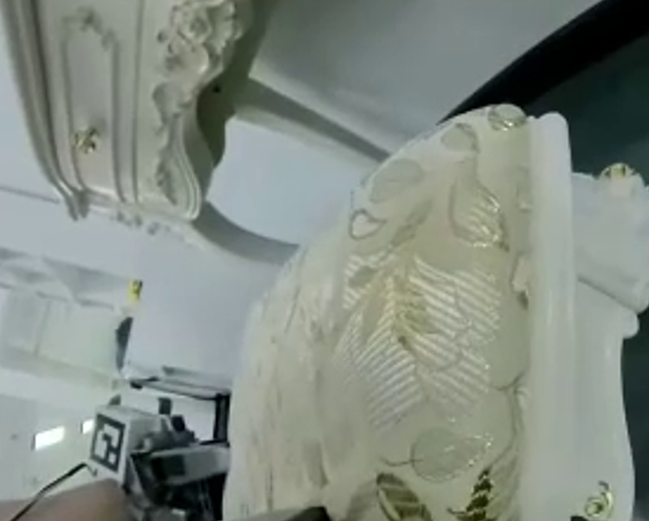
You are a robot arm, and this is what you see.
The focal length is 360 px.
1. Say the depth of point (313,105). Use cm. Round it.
91
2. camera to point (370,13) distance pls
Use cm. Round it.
65
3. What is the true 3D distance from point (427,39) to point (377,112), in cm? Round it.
23
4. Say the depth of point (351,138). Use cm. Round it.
89
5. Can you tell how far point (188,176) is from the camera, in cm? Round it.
49
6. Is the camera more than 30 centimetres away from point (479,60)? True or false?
True.
